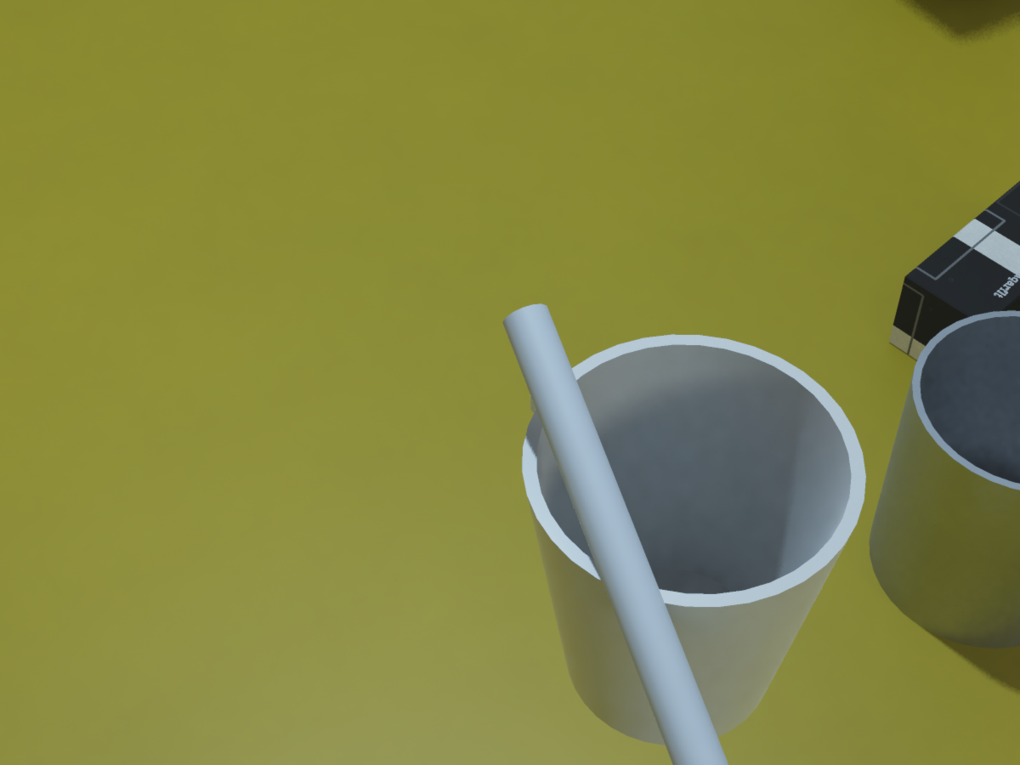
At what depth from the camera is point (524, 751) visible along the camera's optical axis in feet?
2.196

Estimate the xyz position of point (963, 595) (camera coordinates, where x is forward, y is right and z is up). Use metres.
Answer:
(0.676, 0.181, -0.085)

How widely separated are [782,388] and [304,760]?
1.177ft

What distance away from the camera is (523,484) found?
755 mm

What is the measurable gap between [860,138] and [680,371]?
0.557 metres

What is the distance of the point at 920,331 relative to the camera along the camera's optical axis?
78.6 centimetres

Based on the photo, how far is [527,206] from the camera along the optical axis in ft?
2.852

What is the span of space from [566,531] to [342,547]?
1.170 feet

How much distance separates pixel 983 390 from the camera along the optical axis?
2.327 ft

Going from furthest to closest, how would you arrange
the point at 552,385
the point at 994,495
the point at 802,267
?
the point at 802,267 → the point at 994,495 → the point at 552,385

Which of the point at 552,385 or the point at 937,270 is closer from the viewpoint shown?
the point at 552,385

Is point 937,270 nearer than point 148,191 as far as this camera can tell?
Yes

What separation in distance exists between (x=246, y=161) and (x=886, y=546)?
39.6 centimetres

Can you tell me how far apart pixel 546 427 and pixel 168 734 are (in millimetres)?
384

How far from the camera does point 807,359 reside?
0.801 metres

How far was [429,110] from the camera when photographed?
91.8 centimetres

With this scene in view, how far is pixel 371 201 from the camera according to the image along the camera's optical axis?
2.863 ft

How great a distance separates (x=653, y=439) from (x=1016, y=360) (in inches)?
13.71

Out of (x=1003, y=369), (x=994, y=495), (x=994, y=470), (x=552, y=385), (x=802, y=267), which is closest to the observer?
(x=552, y=385)

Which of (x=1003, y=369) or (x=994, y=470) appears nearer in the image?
(x=1003, y=369)

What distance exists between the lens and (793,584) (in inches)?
13.15

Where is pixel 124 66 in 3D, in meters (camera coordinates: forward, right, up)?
(0.944, -0.215, 0.176)

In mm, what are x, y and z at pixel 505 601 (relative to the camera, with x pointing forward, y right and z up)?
(715, -2, -92)
